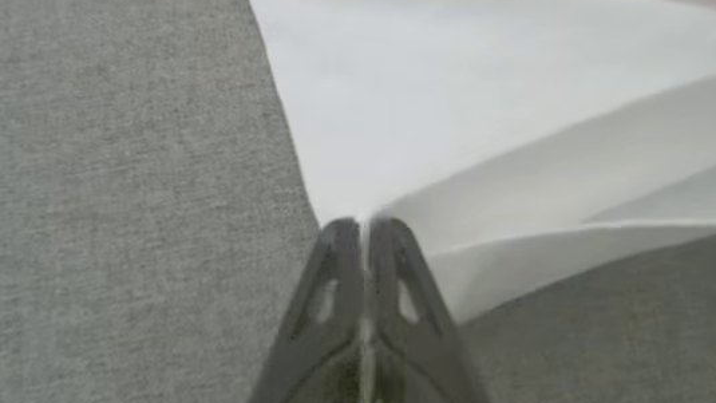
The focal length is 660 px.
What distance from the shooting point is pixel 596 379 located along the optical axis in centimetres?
12.5

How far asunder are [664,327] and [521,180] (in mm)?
41

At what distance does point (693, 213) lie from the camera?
13.0cm

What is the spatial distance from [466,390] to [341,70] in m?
0.090

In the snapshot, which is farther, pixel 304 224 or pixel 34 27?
pixel 34 27

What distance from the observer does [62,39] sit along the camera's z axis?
0.154 meters

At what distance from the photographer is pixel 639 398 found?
124 millimetres

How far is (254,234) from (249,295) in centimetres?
1.2

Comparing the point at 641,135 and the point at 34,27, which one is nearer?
the point at 641,135

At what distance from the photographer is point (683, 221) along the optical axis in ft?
0.425

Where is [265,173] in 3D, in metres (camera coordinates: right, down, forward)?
(-0.020, -0.006, 0.140)

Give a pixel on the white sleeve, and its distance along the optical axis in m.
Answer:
(578,113), 0.141 m

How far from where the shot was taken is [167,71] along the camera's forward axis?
0.150 metres

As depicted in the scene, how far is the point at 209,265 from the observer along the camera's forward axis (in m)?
0.133

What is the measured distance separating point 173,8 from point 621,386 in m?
0.129

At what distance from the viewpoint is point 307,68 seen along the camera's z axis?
0.483ft

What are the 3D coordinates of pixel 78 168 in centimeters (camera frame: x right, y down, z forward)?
(-6.0, -0.7, 14.1)
